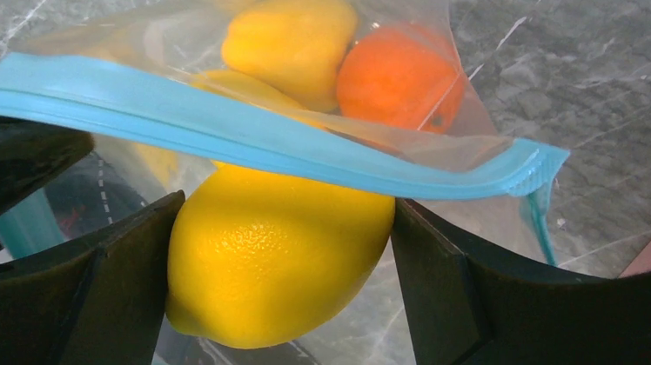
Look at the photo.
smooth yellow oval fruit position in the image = [276, 252]
